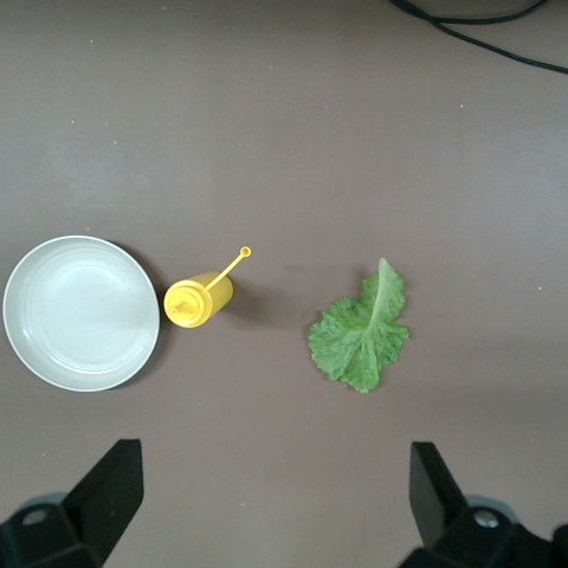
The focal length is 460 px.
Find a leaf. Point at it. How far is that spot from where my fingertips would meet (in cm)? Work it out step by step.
Where the fingertips would meet: at (280, 452), depth ≈ 16.4 cm
Leaf: at (356, 340), depth ≈ 57.4 cm
Ahead = object depth − fingertip depth = 57.4 − 16.4 = 41.0 cm
Right of the fingertips ≈ 6.8 cm
Down from the fingertips ≈ 0.8 cm
Straight-line distance = √(ahead² + right² + down²) = √(41.0² + 6.8² + 0.8²) = 41.6 cm
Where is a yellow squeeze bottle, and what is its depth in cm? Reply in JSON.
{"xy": [195, 298], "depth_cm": 43.6}
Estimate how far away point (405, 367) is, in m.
0.597
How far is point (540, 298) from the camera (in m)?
0.585
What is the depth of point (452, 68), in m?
0.556
